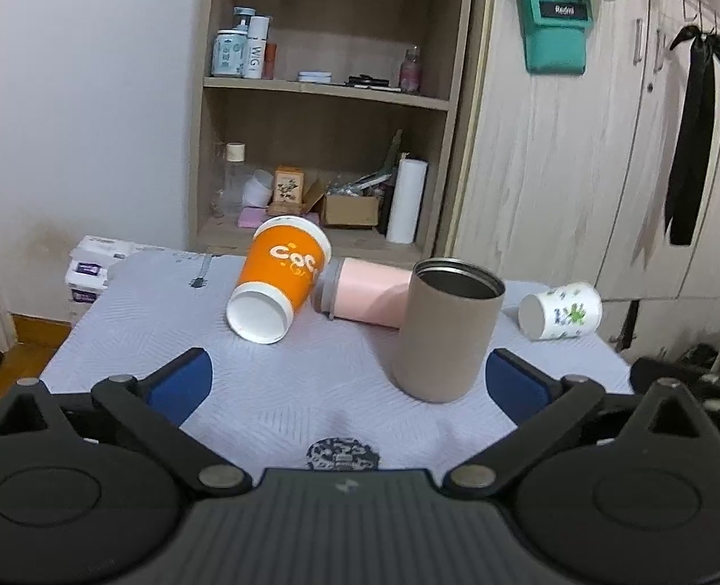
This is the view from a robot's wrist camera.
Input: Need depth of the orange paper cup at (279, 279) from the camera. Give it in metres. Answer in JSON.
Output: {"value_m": 0.396}
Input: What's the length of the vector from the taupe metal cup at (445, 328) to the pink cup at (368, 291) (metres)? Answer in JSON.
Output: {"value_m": 0.132}
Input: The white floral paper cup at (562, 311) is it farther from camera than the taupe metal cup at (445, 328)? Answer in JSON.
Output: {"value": true}
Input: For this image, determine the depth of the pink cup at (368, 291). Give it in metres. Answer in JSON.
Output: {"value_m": 0.438}
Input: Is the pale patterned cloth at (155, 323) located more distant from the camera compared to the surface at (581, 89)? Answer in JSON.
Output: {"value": false}
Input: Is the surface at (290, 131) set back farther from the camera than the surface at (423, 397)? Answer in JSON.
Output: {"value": true}
